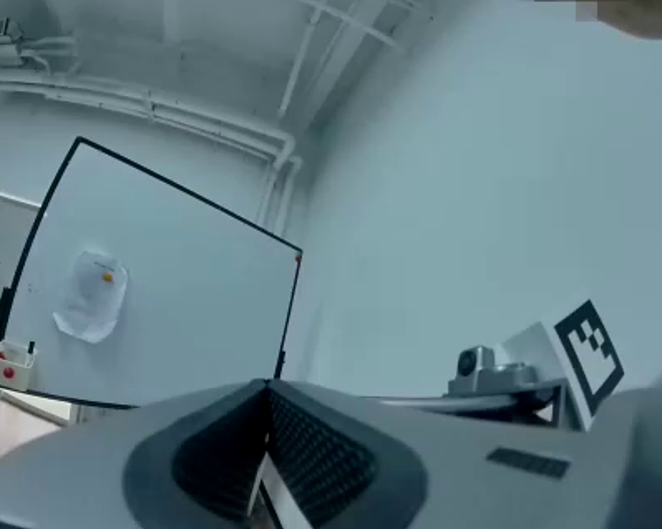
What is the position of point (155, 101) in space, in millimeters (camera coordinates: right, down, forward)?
(-1368, -1373, 1483)

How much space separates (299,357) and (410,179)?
127.3 centimetres

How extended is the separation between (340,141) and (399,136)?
84.5 cm

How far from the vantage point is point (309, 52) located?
1849 mm

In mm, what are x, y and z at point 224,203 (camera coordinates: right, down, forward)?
(-914, -548, 2014)

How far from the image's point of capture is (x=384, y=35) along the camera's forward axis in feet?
4.335

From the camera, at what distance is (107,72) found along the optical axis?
1447 mm

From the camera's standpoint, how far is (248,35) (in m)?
1.661

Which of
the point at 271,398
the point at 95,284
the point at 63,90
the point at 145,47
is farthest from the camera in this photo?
the point at 145,47

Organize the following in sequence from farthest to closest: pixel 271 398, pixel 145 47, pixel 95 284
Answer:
pixel 145 47, pixel 95 284, pixel 271 398

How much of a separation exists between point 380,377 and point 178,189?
1.136 meters

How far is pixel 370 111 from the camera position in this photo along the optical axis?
1756 millimetres

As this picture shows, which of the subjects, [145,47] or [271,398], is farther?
[145,47]

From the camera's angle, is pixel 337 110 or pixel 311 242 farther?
pixel 337 110

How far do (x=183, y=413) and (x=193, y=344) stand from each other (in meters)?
0.963

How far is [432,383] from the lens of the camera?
0.837m

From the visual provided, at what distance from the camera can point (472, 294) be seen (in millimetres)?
825

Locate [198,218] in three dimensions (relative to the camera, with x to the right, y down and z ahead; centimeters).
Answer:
(-52.6, -19.0, 89.7)

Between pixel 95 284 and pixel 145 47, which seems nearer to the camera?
pixel 95 284

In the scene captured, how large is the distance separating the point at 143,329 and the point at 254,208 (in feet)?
5.320

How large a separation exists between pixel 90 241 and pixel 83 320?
0.269 metres

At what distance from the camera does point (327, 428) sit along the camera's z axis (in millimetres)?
72

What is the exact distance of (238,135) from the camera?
190.6cm
